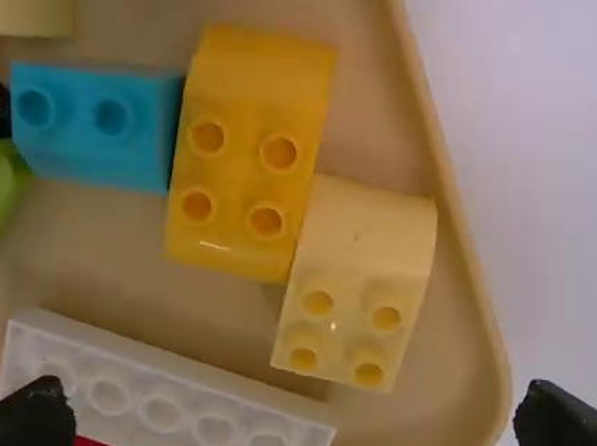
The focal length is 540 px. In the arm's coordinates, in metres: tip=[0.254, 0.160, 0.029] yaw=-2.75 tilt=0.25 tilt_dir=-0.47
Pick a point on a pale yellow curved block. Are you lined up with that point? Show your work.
Pale yellow curved block: at (367, 242)
Going straight down, the gripper lands at: (316, 319)
Gap right in the picture ≈ 0.011 m
Gap up in the picture ≈ 0.019 m
Picture right, in the arm's axes = (cos(yaw), sin(yaw)) = (cos(-2.75), sin(-2.75)) = (-0.924, -0.382)
Picture up, in the arm's axes = (-sin(yaw), cos(yaw)) = (0.382, -0.924)
Move = gap right × picture right + gap up × picture up = 0.011 × (-0.924, -0.382) + 0.019 × (0.382, -0.924) = (-0.003, -0.022) m
Target = tip + move = (0.254, 0.160) + (-0.003, -0.022) = (0.251, 0.138) m
Distance to move = √((-0.003)² + (-0.022)²) = 0.022 m
Lined up (within 0.02 m)? 0.022 ≥ 0.02, so no
